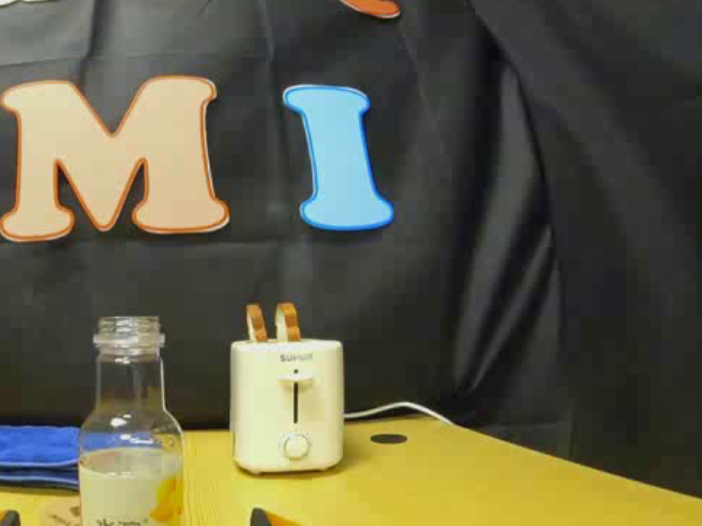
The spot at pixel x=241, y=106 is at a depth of 29 inches.
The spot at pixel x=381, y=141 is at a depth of 32 inches.
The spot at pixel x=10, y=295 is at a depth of 22 inches.
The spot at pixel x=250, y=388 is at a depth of 19 inches.
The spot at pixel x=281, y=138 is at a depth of 30 inches.
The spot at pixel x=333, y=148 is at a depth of 30 inches.
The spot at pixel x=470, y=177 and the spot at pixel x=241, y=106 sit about 17 inches from each other.
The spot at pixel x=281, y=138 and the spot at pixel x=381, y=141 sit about 7 inches from each other.
